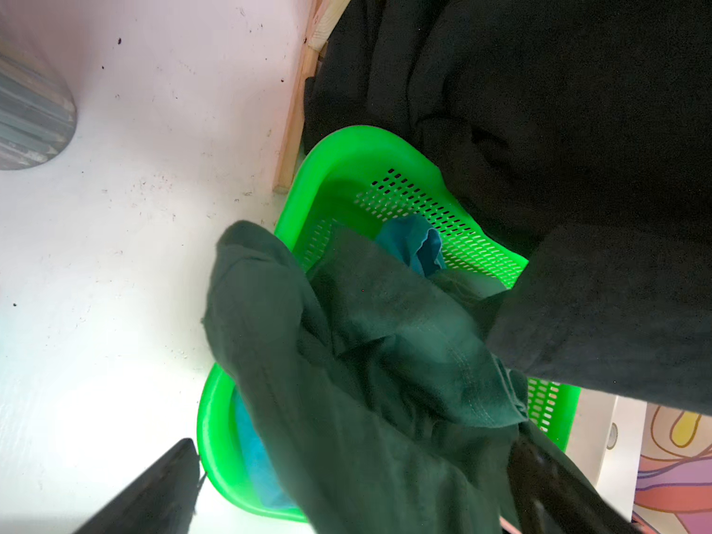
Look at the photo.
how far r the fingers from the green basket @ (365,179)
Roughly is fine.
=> The separation between the fingertips and the green basket @ (365,179) measures 22 cm.
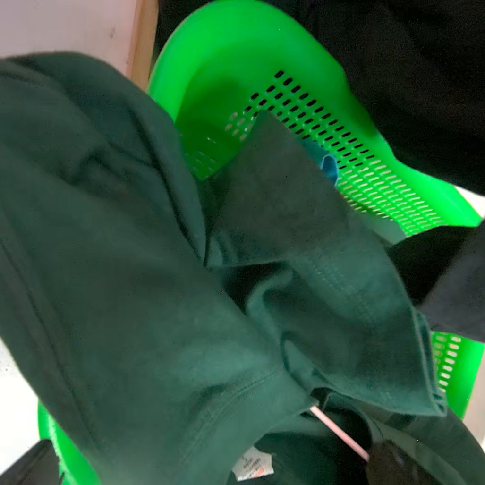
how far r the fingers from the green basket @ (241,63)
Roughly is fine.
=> The separation between the fingertips and the green basket @ (241,63) measures 19 cm.
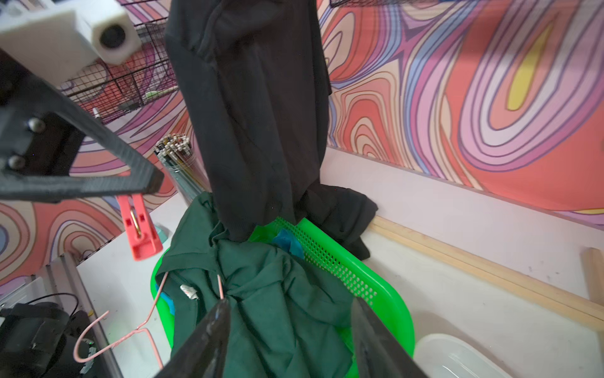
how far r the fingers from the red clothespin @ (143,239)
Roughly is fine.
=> The separation between the fingertips and the red clothespin @ (143,239) measures 11 cm.
